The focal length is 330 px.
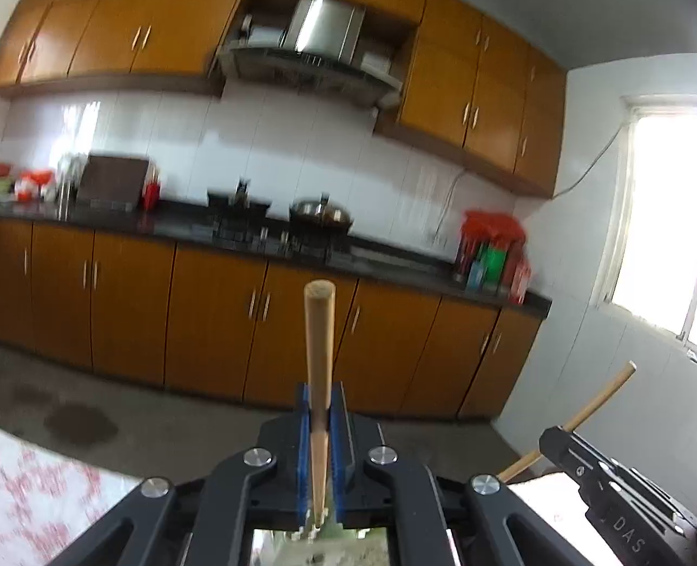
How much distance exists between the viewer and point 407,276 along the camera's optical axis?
157.3 centimetres

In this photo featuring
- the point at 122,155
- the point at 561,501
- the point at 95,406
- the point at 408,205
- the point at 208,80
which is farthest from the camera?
the point at 408,205

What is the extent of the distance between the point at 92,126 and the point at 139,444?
176.5 cm

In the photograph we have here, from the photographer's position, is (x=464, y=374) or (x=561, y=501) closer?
(x=561, y=501)

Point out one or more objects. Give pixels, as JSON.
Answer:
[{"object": "wooden chopstick", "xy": [319, 348]}]

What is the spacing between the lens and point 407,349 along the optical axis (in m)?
1.522

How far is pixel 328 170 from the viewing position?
178.2cm

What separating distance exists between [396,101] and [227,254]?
108.3 cm

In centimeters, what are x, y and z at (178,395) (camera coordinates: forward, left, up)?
(134.9, 79.2, -52.2)

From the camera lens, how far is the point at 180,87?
4.393 feet

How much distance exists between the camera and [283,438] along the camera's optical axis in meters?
0.079

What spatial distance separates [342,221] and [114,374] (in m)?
1.290

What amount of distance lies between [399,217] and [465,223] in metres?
0.425

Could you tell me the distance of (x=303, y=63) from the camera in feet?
3.956

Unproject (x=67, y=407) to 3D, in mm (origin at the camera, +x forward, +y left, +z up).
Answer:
(953, 1181, -506)

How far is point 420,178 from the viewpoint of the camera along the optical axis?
6.296 ft

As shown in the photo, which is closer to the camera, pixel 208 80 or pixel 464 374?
pixel 208 80

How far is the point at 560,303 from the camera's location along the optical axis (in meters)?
1.608
